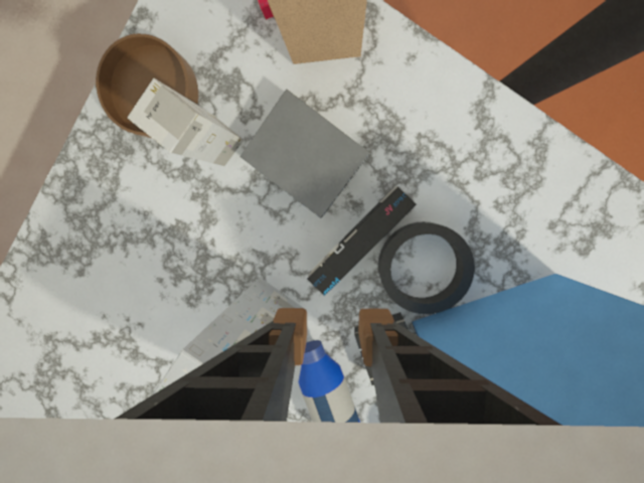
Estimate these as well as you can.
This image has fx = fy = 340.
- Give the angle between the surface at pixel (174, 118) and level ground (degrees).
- 0°.
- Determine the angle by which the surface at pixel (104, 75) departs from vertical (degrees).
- 2°.
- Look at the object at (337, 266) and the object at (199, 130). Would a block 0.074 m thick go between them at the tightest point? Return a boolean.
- True
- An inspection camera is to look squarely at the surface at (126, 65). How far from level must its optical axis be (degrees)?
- 90°.
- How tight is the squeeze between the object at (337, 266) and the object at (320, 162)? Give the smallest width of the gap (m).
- 0.033 m.
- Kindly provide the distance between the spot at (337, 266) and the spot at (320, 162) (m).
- 0.109 m.
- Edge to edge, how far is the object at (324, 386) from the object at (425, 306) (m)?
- 0.092 m.
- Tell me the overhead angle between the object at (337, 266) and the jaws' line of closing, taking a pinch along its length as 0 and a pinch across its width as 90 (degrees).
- 46°.
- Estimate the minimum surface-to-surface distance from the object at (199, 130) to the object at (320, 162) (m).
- 0.016 m.
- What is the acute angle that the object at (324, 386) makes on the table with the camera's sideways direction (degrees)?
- 71°.
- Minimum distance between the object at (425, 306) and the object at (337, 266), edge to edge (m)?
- 0.010 m.
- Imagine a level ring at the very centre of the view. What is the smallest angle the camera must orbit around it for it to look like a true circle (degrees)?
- 9°.
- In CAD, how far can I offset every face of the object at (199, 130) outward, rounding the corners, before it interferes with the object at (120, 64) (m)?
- 0.017 m.
